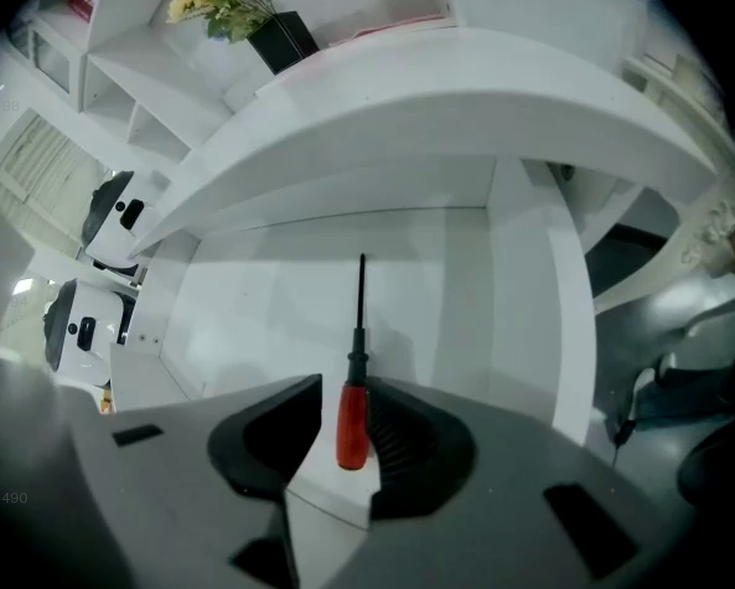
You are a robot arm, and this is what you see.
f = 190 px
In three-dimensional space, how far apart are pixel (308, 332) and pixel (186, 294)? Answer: 13.0 in
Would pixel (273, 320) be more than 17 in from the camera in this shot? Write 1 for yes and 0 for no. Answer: 0
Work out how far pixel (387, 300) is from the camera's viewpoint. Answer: 6.2 in
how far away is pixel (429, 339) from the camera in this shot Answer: 5.4 in
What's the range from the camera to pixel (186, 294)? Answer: 11.1 in
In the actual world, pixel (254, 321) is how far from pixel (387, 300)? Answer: 6.2 in
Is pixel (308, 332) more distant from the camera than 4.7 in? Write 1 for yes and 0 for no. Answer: 1
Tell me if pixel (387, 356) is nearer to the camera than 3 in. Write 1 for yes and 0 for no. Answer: 0
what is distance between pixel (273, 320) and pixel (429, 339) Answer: 6.2 in
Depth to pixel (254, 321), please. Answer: 7.8 in
